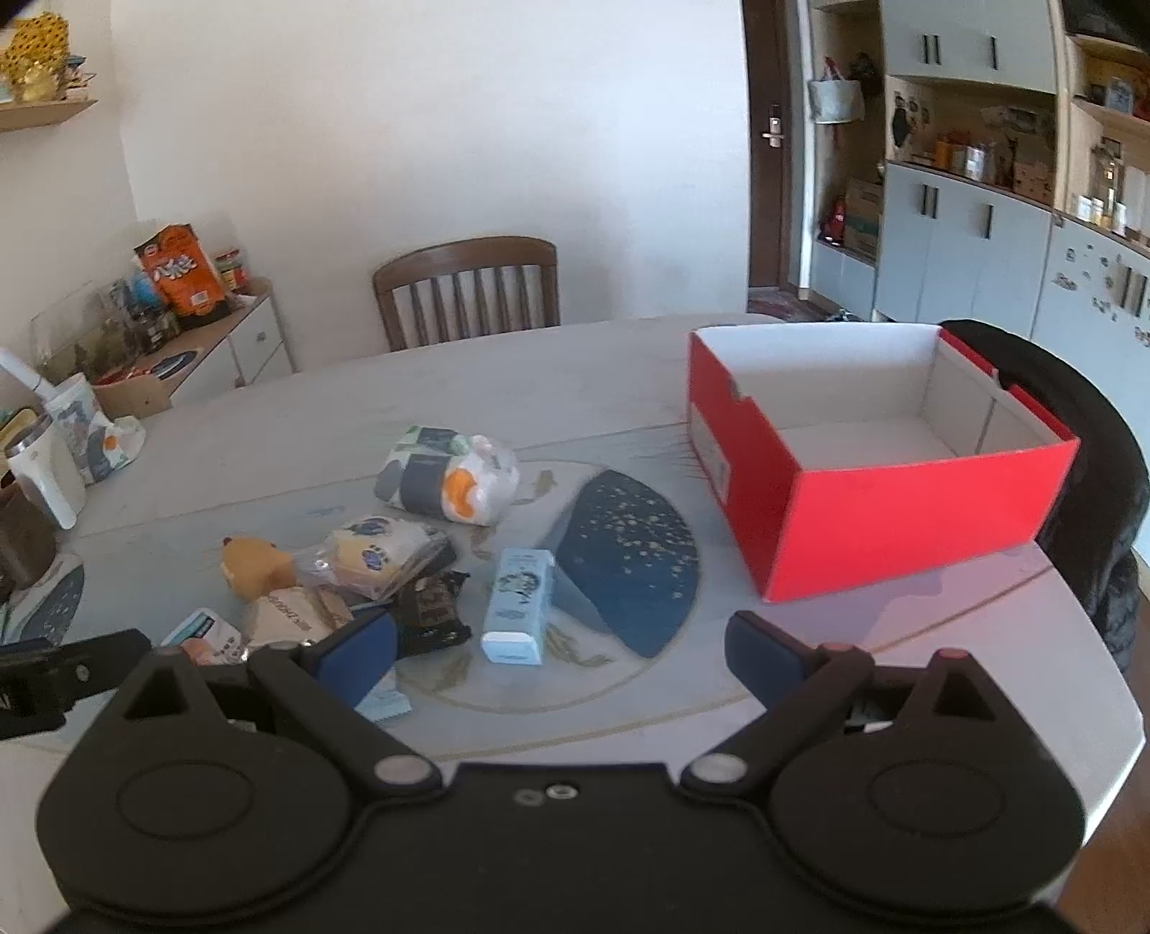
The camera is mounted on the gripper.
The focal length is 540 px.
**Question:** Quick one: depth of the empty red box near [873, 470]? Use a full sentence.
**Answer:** The distance from the camera to the empty red box near [873, 470] comes out to 26.1 cm.

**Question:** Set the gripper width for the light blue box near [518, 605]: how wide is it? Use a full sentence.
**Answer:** Width-wise, the light blue box near [518, 605] comes in at 3.6 cm.

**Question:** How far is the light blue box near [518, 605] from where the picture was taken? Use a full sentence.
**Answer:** The camera sees the light blue box near [518, 605] at a depth of 30.7 cm.

